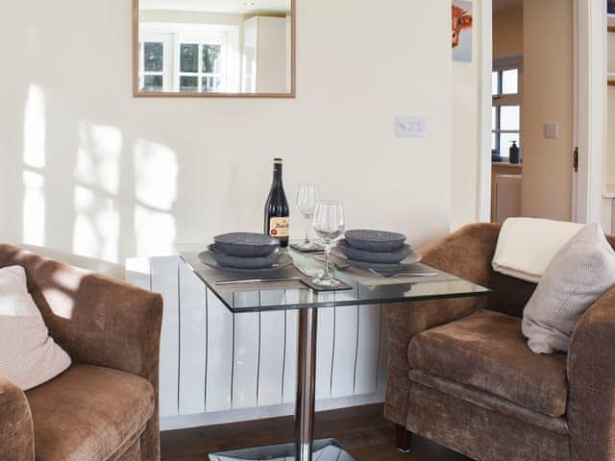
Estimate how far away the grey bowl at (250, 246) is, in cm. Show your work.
Endpoints: (212, 243), (279, 246)
Actual span ~ 19.6 cm
Span in pixels = sqrt((279 - 212)**2 + (246 - 243)**2) = 67 px
Focal length ~ 690 px
Distance = focal length * actual span / span in pixels = 690 * 19.6 / 67 = 201.9 cm
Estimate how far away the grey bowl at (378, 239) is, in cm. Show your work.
Endpoints: (344, 238), (405, 243)
Actual span ~ 18.7 cm
Span in pixels = sqrt((405 - 344)**2 + (243 - 238)**2) = 61 px
Distance = focal length * actual span / span in pixels = 690 * 18.7 / 61 = 211.5 cm
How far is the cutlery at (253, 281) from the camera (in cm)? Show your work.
Endpoints: (214, 283), (300, 279)
Actual span ~ 23.3 cm
Span in pixels = sqrt((300 - 214)**2 + (283 - 279)**2) = 86 px
Distance = focal length * actual span / span in pixels = 690 * 23.3 / 86 = 186.9 cm
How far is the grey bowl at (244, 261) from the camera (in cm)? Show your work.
Endpoints: (206, 251), (282, 254)
Actual span ~ 22.0 cm
Span in pixels = sqrt((282 - 206)**2 + (254 - 251)**2) = 76 px
Distance = focal length * actual span / span in pixels = 690 * 22.0 / 76 = 199.7 cm
